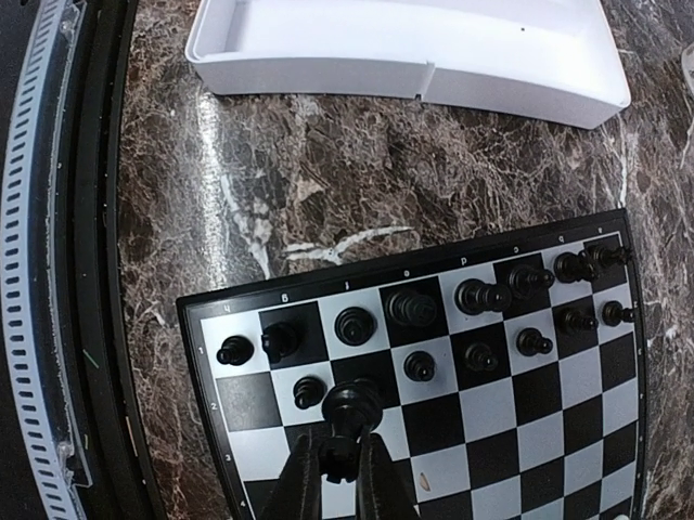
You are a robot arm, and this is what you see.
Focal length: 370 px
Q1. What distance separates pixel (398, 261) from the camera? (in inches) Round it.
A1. 7 inches.

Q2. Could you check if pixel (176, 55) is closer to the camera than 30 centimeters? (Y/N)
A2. Y.

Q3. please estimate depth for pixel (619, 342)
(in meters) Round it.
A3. 0.18 meters.

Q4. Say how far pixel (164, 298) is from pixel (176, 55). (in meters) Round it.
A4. 0.17 meters.

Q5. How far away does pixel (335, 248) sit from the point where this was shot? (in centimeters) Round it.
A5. 21 centimeters.

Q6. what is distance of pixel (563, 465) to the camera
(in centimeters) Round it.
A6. 18 centimeters.

